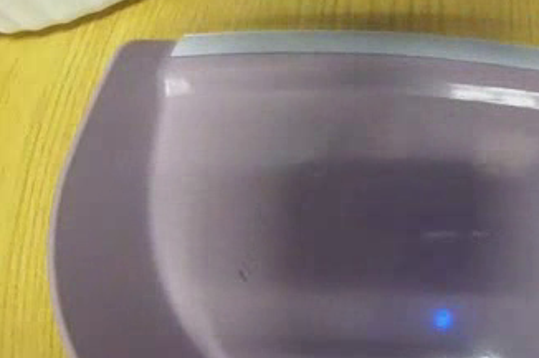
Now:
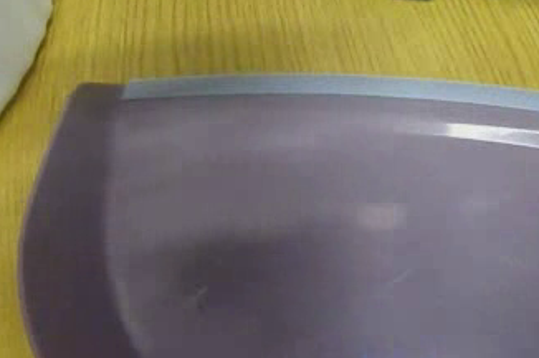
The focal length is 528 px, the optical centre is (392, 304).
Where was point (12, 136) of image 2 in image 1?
out of view
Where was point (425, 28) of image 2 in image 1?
out of view
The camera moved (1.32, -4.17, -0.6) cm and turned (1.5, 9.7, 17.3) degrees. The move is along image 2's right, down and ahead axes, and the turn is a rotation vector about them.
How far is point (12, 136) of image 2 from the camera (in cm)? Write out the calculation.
Match in image 1: out of view, so can't triangulate
Estimated depth ≈ 16.8 cm
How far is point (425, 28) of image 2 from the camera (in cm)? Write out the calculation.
Match in image 1: out of view, so can't triangulate
Estimated depth ≈ 20.2 cm
